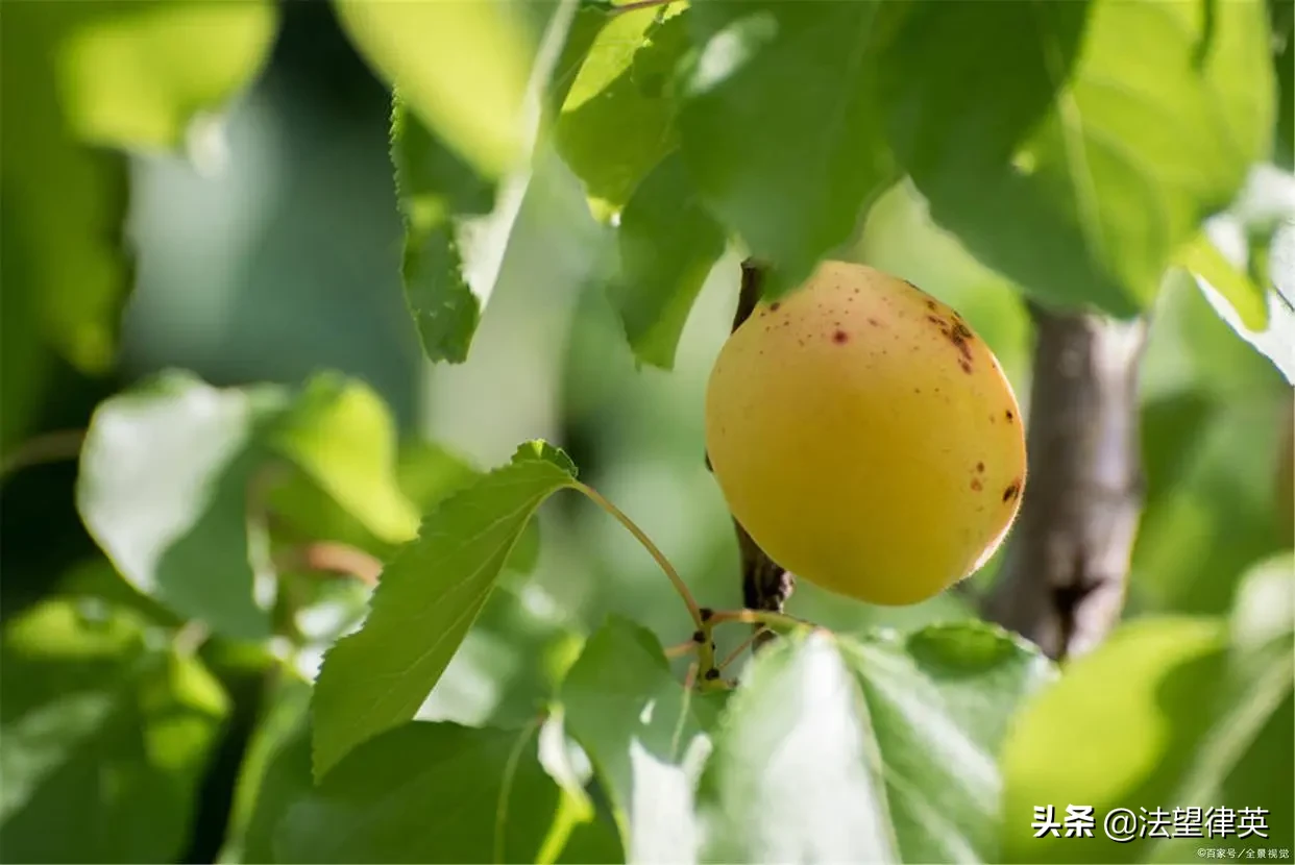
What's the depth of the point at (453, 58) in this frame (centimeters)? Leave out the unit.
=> 19
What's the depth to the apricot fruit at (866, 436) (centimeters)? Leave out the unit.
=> 29
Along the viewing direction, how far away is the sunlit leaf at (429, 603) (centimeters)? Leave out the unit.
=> 30
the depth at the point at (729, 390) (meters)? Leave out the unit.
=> 0.30
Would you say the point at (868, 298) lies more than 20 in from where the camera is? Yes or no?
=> No
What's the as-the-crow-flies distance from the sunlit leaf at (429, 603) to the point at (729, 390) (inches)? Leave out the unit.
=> 2
